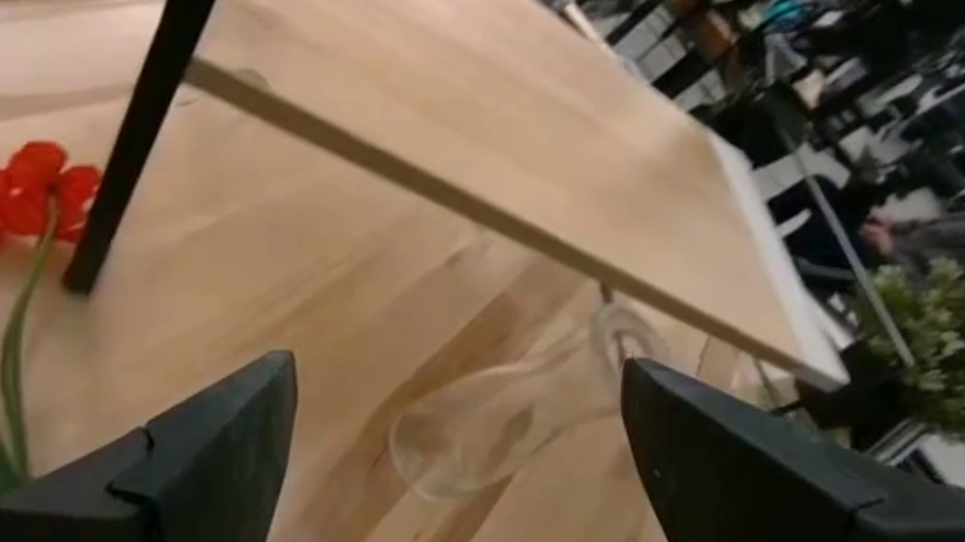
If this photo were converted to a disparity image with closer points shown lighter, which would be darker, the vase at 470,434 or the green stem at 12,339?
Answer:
the vase
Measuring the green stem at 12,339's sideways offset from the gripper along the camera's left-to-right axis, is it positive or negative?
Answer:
negative
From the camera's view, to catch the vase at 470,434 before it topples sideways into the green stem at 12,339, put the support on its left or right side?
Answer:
left
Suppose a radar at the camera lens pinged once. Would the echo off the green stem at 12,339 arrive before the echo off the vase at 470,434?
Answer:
yes
